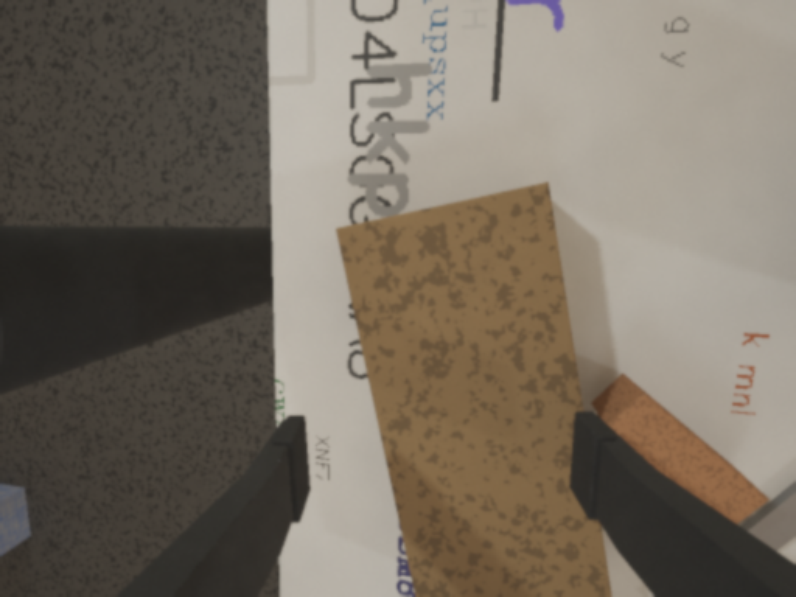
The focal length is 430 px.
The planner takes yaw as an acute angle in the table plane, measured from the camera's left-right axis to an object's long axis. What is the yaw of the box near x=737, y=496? 39°
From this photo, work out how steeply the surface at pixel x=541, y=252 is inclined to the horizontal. 0°
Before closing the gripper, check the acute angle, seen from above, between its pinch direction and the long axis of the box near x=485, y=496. 80°
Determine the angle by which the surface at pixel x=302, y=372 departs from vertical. 90°
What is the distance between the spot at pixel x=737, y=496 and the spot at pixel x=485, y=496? 8 cm
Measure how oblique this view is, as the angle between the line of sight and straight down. 14°
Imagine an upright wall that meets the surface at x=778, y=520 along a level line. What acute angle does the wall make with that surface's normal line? 1°
